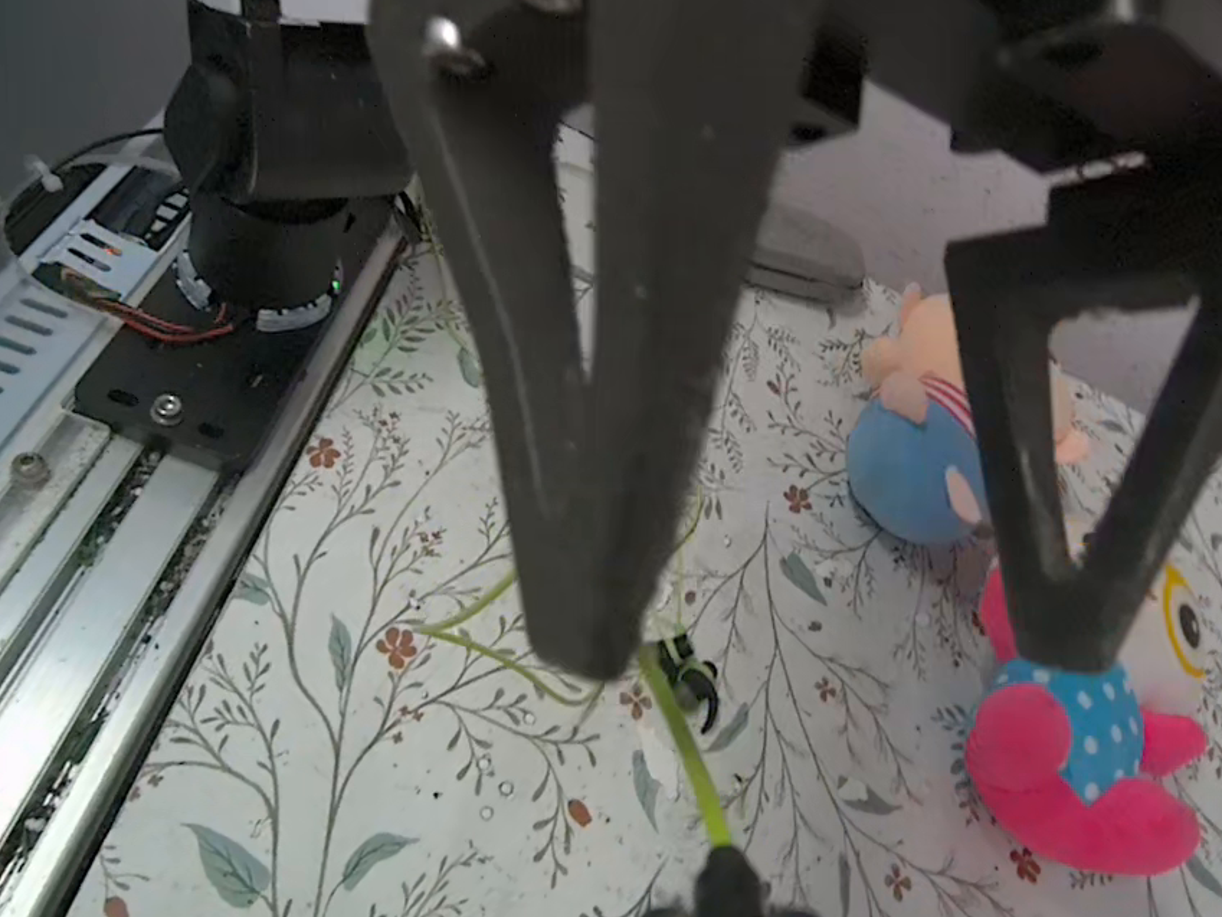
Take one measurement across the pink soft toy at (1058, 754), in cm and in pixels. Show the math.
Real size ≈ 9.7 cm
Edge pixels: (1004, 825), (1126, 668)
Size in pixels = √((1126 − 1004)² + (825 − 668)²) = 199 px
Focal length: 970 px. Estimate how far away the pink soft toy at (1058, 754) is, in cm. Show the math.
Depth = focal length × real size / size in pixels = 970 × 9.7 / 199 = 47.3 cm
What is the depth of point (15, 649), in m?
0.338
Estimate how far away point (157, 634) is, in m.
0.358
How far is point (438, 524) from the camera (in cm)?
44.0
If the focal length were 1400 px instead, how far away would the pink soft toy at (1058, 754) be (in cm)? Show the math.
Depth = focal length × real size / size in pixels = 1400 × 9.7 / 199 = 68.2 cm
